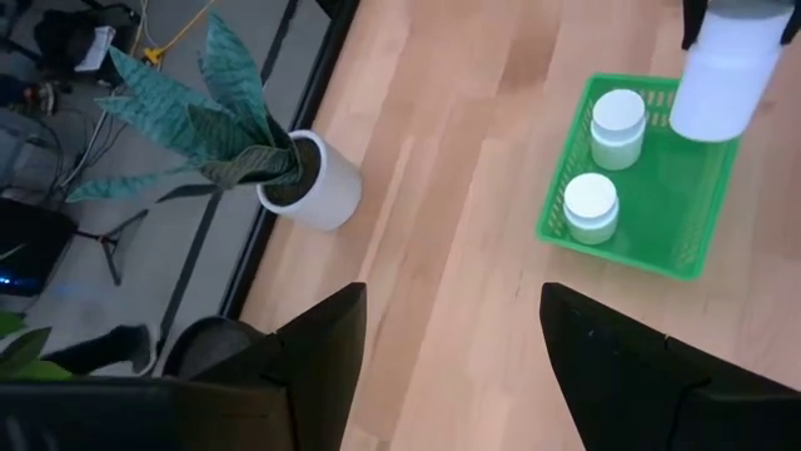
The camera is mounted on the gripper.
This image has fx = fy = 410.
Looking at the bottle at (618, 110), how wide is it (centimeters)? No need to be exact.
4 centimeters

